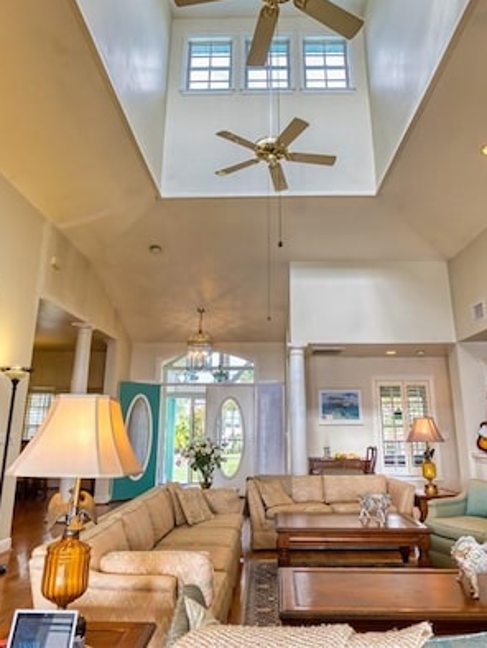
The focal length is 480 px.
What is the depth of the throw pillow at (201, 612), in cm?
139.1
